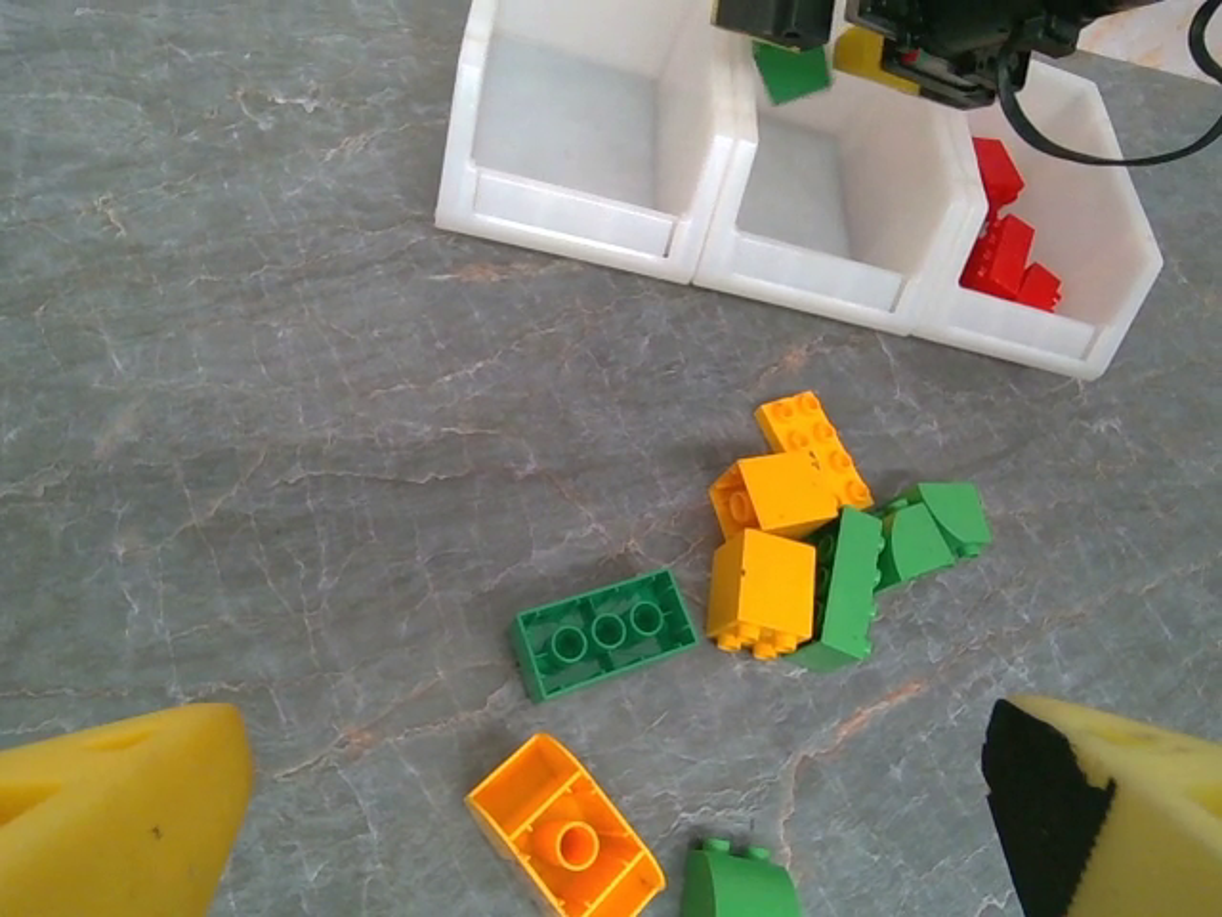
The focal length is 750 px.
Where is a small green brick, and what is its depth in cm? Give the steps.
Location: (736, 883)
Endpoints: (684, 877), (789, 877)
Span in pixels = 789 - 684 = 105 px
Physical span ≈ 3.6 cm
Depth = focal length · physical span / span in pixels = 750 · 3.6 / 105 = 25.7 cm
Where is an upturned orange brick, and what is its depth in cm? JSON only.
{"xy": [564, 841], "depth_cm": 23.5}
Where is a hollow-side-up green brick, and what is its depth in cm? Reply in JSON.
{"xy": [604, 631], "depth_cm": 28.4}
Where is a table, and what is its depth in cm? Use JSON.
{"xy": [249, 421], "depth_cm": 29.4}
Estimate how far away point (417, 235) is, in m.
0.35
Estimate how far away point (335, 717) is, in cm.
25.9
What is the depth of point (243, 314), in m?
0.31
